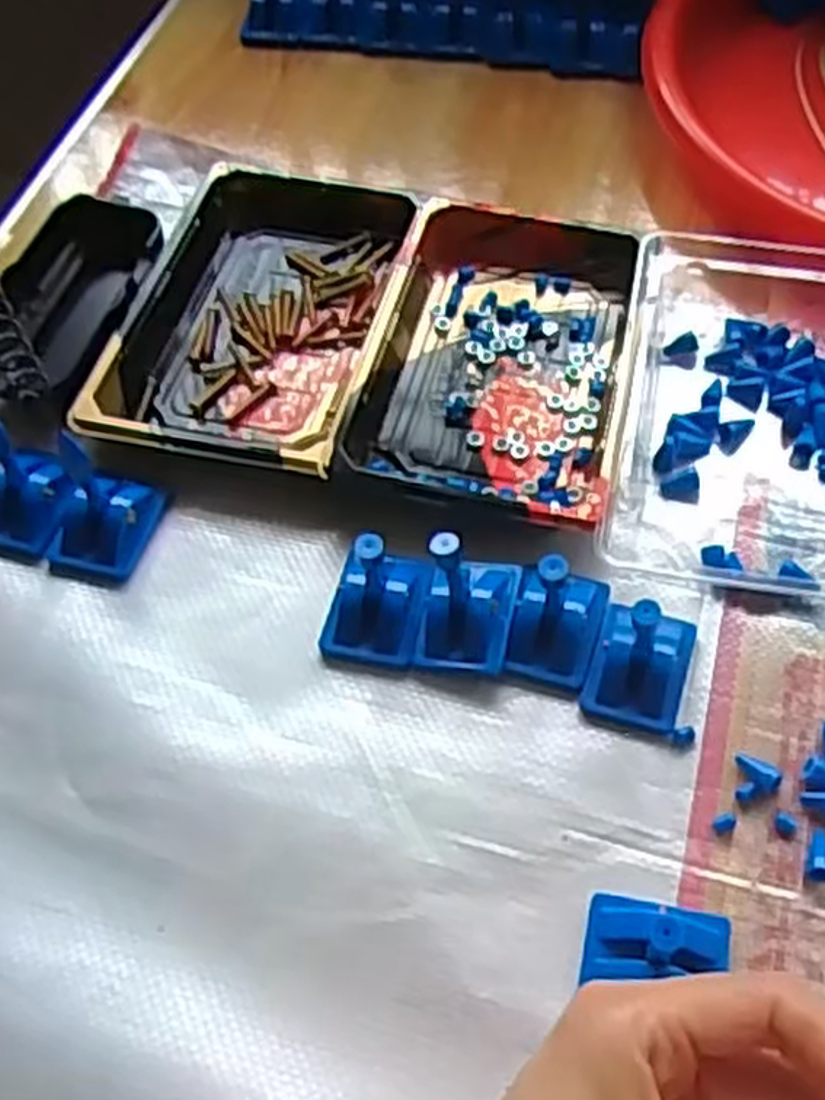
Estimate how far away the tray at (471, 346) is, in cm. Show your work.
Edges: (515, 215), (466, 499)
True span ≈ 12.3 cm
Span in the image = √((515 - 466)² + (499 - 215)²) = 288 px
Focal length ≈ 1080 px
Distance = focal length × true span / span in the image = 1080 × 12.3 / 288 = 46.1 cm
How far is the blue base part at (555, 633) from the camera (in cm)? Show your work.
Edges: (562, 557), (531, 684)
True span ≈ 4.6 cm
Span in the image = √((562 - 531)² + (684 - 557)²) = 131 px
Distance = focal length × true span / span in the image = 1080 × 4.6 / 131 = 37.9 cm
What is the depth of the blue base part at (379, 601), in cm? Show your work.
Edges: (377, 534), (352, 664)
True span ≈ 4.8 cm
Span in the image = √((377 - 352)² + (664 - 534)²) = 132 px
Distance = focal length × true span / span in the image = 1080 × 4.8 / 132 = 39.3 cm
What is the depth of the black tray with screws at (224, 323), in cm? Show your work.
Edges: (305, 179), (193, 455)
True span ≈ 13.2 cm
Span in the image = √((305 - 193)² + (455 - 179)²) = 298 px
Distance = focal length × true span / span in the image = 1080 × 13.2 / 298 = 47.8 cm
